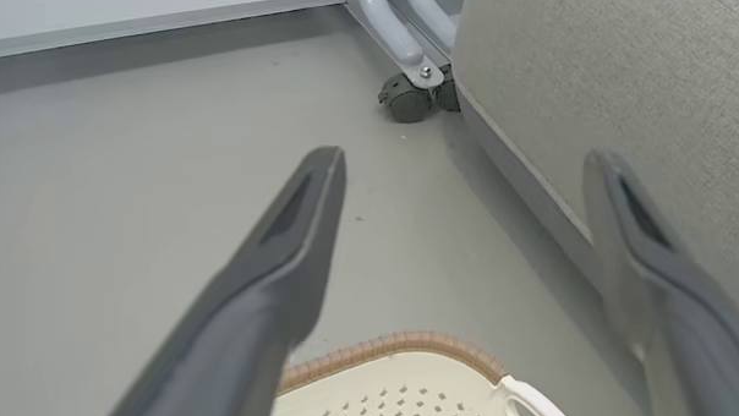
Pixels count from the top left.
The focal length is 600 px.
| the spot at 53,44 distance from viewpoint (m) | 0.662 |
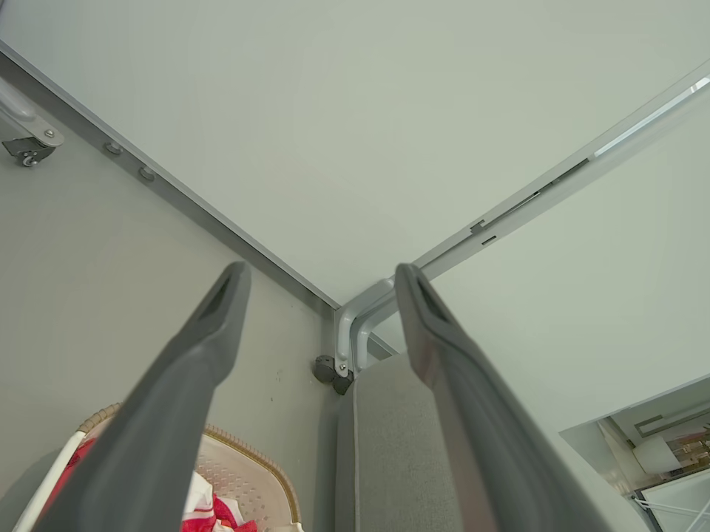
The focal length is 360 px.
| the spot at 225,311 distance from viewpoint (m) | 0.083 |
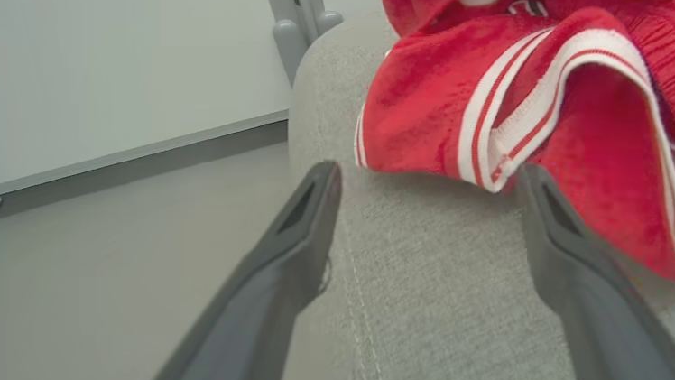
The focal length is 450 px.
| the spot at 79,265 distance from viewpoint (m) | 0.735 |
